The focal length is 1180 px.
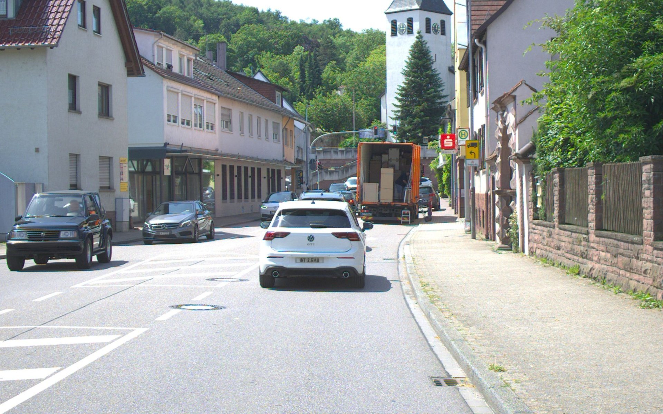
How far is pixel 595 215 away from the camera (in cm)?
1999

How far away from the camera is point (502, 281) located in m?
19.8

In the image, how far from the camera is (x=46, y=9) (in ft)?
139

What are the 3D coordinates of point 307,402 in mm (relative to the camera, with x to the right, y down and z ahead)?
(-162, 1501, 8935)

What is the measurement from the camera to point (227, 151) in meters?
64.6

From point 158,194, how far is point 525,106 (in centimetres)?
3221

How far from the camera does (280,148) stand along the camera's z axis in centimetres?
7980

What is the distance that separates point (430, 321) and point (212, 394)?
19.9 feet

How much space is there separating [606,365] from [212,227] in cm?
3105

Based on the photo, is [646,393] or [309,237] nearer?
[646,393]

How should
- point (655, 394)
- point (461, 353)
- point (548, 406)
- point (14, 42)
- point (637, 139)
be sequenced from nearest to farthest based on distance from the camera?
point (548, 406)
point (655, 394)
point (461, 353)
point (637, 139)
point (14, 42)

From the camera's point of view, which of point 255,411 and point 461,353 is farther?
point 461,353

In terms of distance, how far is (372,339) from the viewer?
501 inches

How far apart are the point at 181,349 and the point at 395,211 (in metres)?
45.6

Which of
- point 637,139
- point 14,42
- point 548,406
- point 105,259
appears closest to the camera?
point 548,406

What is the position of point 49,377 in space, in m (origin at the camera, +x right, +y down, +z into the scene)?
(-2.31, 1.44, 9.77)

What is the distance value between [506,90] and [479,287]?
18.9m

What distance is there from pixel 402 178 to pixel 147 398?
48084 mm

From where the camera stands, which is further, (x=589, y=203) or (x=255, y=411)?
(x=589, y=203)

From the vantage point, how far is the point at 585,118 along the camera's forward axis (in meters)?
21.7

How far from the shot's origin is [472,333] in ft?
41.4

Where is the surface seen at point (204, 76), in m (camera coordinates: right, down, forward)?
(-6.69, -6.75, 63.66)

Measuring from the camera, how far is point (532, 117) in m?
29.2
